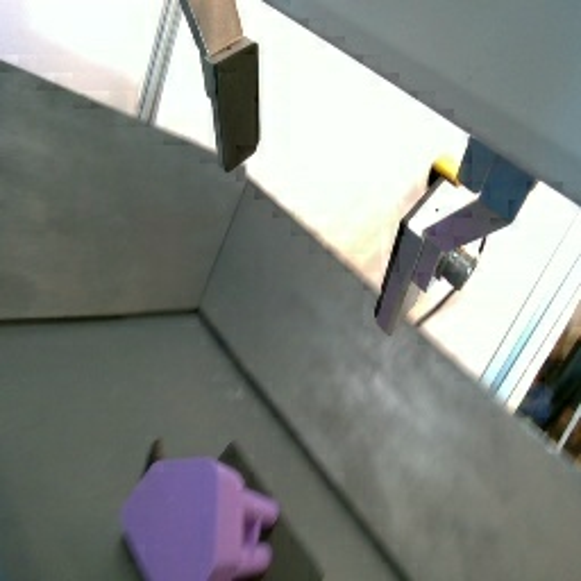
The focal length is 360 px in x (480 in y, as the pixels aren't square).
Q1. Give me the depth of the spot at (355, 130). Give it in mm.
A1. 631 millimeters.

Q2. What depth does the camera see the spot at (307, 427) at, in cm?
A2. 44.8 centimeters.

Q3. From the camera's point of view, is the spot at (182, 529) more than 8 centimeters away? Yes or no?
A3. Yes.

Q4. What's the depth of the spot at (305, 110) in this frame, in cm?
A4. 69.2 centimeters.

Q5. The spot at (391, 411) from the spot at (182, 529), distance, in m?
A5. 0.332 meters.

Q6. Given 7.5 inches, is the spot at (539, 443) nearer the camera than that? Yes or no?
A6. No.

